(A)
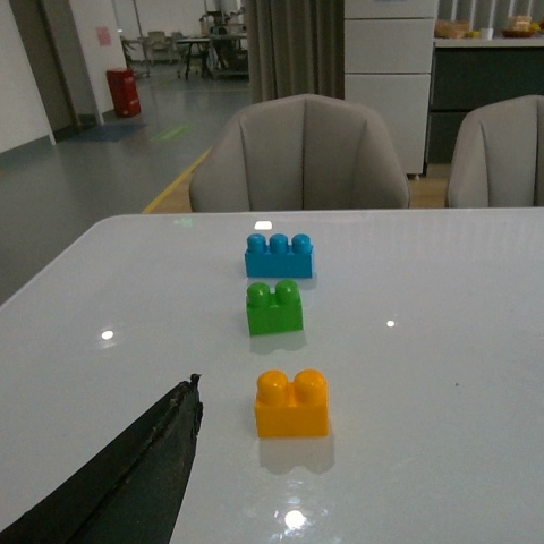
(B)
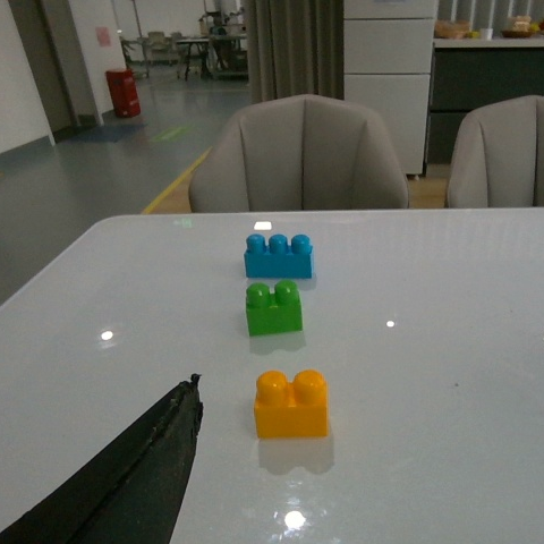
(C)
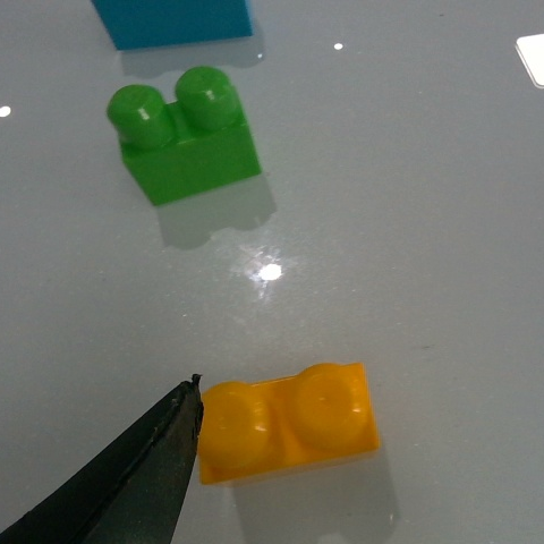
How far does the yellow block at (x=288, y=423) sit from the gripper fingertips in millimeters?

58

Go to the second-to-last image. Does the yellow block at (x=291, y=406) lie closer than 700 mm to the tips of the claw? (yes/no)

Yes.

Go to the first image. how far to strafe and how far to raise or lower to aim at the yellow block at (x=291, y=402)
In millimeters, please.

left by 42, down by 213

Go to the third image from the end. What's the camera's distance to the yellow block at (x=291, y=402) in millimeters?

383

